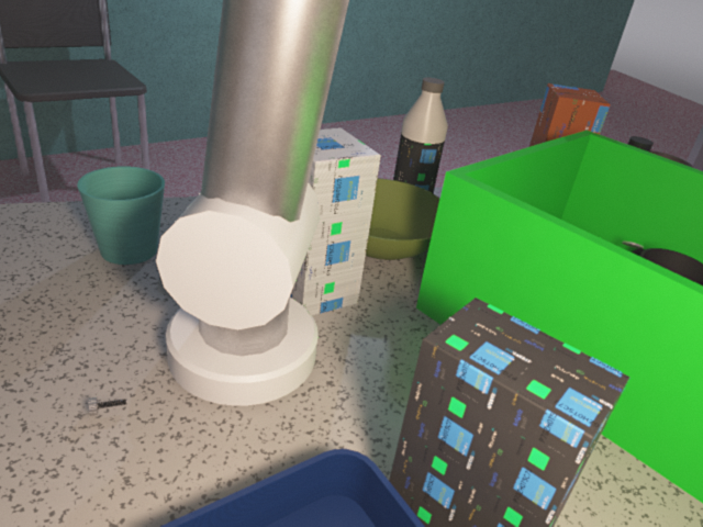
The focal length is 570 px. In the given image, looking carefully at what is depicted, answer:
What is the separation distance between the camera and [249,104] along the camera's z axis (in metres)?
0.38

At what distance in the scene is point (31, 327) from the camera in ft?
1.82

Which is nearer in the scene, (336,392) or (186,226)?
(186,226)

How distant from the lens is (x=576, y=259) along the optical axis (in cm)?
48.9

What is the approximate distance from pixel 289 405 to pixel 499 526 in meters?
0.22

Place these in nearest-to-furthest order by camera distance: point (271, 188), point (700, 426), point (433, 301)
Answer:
point (271, 188), point (700, 426), point (433, 301)

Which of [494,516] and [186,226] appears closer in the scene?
[494,516]

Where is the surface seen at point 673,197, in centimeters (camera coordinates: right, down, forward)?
(39.1, -8.1, 68.4)

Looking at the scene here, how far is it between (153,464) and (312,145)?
0.27 meters

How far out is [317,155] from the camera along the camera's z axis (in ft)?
1.75

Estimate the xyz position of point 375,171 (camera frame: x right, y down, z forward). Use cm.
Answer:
(2.3, -9.0, 56.1)

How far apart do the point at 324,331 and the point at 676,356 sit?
325 millimetres

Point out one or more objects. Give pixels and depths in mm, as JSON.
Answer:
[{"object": "box", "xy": [499, 422], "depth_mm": 318}, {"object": "bolt", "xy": [97, 405], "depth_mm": 471}, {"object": "cup", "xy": [124, 220], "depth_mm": 620}, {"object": "bottle", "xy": [422, 138], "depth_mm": 789}]

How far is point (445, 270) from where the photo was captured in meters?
0.60

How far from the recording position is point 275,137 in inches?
15.64

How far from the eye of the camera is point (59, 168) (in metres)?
2.52

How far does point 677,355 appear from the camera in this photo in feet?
1.47

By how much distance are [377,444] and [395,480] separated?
0.09 metres
